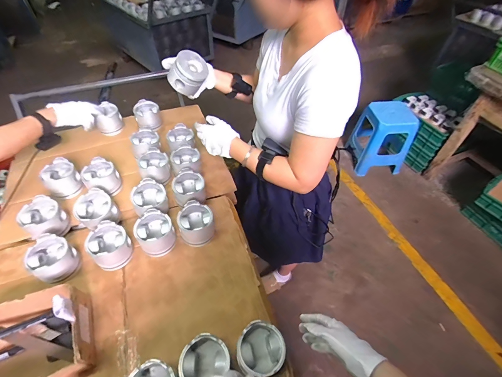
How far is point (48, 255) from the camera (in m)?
0.60
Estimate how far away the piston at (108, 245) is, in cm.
67.1
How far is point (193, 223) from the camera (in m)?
0.69
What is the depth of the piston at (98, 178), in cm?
79.8
